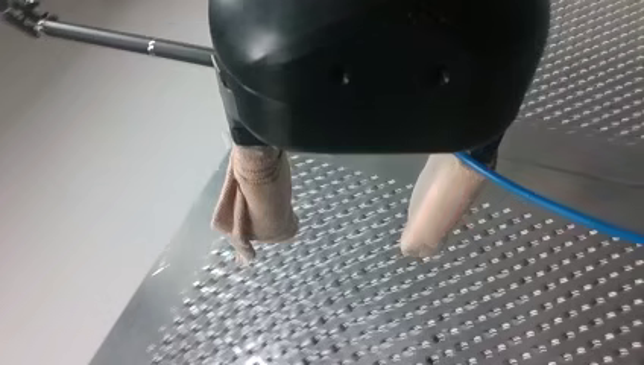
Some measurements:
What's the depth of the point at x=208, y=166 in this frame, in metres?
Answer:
About 0.561 m
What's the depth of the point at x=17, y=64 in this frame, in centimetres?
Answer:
About 74.1 cm
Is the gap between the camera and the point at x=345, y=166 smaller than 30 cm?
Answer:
No
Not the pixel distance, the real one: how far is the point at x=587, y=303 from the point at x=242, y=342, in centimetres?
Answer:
About 30.9 cm
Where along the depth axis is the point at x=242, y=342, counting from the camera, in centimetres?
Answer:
About 42.0 cm
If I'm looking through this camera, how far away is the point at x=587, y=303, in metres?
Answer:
About 0.409 m
